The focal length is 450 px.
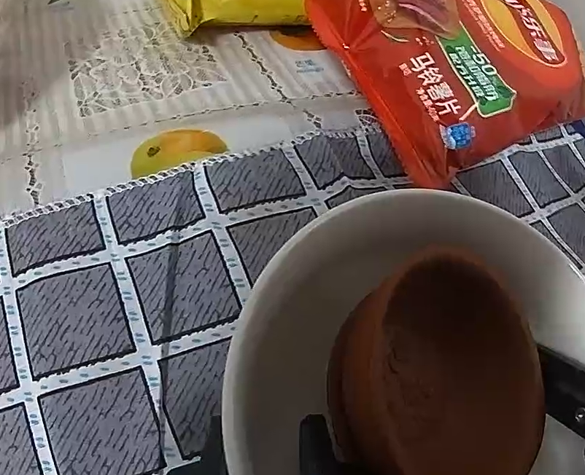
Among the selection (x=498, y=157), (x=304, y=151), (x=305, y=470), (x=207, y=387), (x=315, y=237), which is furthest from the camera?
(x=498, y=157)

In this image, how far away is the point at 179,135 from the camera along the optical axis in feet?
0.602

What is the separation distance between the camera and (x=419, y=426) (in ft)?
0.368

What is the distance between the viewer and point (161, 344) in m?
0.139

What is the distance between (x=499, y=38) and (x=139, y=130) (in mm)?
180

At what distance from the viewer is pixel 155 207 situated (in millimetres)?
162

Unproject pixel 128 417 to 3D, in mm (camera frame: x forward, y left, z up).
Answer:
(125, 51, -55)

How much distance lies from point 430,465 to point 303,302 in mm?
57

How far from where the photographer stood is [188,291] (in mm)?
150

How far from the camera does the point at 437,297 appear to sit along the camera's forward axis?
0.120 metres

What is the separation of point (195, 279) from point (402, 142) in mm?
97

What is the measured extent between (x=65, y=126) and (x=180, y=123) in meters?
0.057

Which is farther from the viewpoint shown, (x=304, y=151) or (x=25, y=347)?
(x=304, y=151)

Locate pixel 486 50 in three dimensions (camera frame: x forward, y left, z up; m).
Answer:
(0.190, -0.092, 0.094)

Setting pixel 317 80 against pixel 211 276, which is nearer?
pixel 211 276

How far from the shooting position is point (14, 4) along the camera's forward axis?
0.247m

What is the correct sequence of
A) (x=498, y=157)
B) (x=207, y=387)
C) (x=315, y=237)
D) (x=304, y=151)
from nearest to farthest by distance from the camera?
1. (x=315, y=237)
2. (x=207, y=387)
3. (x=304, y=151)
4. (x=498, y=157)

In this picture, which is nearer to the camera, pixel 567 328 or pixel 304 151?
pixel 567 328

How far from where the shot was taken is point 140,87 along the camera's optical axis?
0.688 feet

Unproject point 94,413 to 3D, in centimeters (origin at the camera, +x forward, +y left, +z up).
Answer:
(12.3, 6.2, -5.3)

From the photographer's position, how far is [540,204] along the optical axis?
21.8 centimetres

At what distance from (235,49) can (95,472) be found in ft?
0.720

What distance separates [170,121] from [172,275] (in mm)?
79
